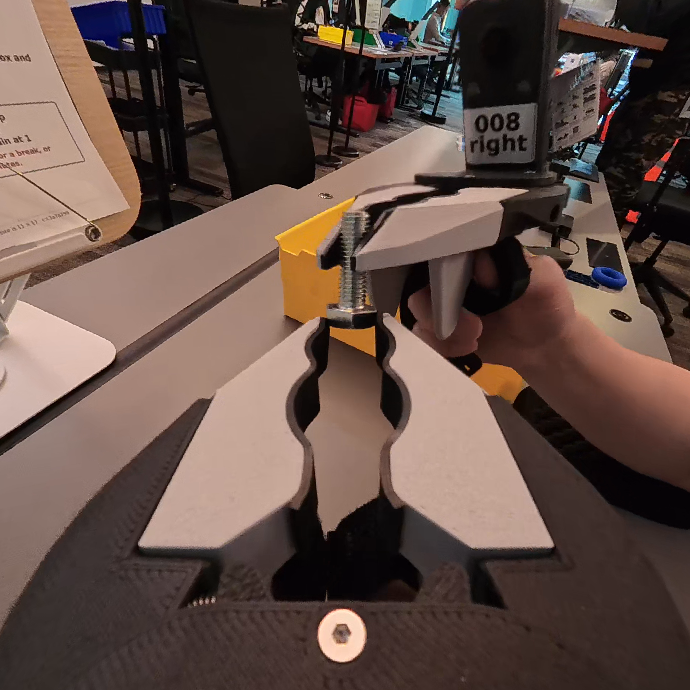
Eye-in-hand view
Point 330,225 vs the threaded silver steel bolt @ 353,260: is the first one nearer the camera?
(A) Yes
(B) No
B
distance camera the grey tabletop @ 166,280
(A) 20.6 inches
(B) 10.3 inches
A
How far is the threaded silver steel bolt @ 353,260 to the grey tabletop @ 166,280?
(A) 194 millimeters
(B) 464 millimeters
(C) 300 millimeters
B
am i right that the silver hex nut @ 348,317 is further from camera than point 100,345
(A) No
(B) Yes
A
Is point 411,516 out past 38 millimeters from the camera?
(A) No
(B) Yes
B
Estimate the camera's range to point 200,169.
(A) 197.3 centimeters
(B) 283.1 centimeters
B
